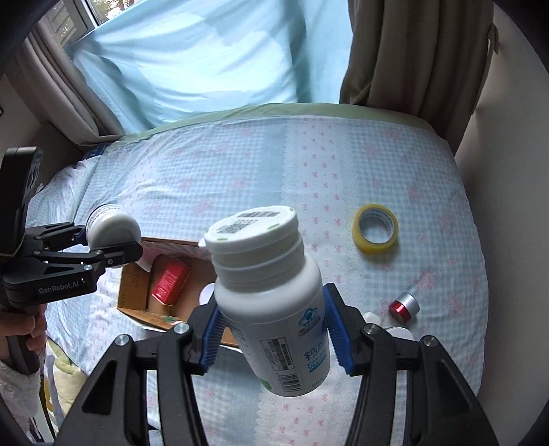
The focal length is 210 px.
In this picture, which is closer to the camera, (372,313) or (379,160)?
(372,313)

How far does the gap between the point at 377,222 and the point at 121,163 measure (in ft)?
3.13

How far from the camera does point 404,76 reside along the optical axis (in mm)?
427

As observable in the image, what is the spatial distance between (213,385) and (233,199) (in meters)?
0.43

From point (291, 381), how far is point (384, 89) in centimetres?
77.1

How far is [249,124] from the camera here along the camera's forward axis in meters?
0.60

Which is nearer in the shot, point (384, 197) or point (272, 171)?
point (384, 197)

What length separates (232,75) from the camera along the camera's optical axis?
720 mm

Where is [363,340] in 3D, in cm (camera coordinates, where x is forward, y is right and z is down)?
(7.0, 3.5, 4.2)

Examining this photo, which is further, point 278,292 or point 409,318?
point 409,318

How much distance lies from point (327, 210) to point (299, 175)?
11.6 centimetres

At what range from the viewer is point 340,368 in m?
0.32

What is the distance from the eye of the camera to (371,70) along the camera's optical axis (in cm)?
45.4

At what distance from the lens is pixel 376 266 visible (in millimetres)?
386

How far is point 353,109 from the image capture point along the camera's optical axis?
1.858ft

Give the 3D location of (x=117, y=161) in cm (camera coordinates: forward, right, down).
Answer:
(70.0, -70.3, -32.5)

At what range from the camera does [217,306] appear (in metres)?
0.10
